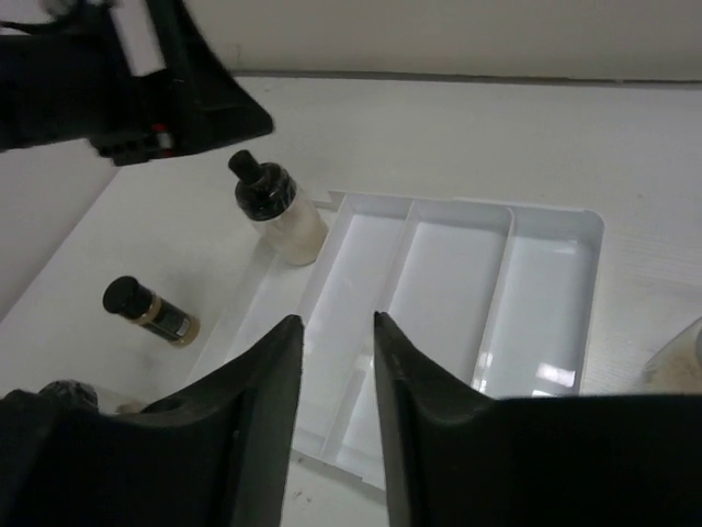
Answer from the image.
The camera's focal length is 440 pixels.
Estimate how much forward motion is left before the fingertips draw even with the small dark bottle at (127,299).
Answer:
15.9 centimeters
What distance along the pointing axis separates the jaws from the white divided tray at (486,284)?
Answer:
16.7 centimeters
What side-to-side motion aligns the claw with the white divided tray at (486,284)?
Answer:
right: 13.1 centimeters
In order to align with the small dark bottle at (127,299), should the arm translate left or right?
Answer:
left
